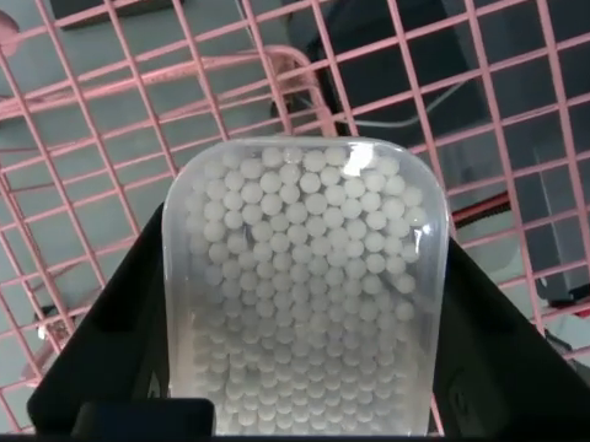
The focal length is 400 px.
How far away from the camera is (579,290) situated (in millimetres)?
282

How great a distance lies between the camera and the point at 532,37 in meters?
0.26

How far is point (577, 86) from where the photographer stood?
0.26m

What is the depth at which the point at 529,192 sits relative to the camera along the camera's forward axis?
28.2 cm

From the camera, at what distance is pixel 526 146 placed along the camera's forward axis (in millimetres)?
270

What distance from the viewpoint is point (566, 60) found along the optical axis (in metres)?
0.26

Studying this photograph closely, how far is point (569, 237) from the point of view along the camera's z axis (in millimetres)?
268

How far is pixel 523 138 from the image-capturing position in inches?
10.70
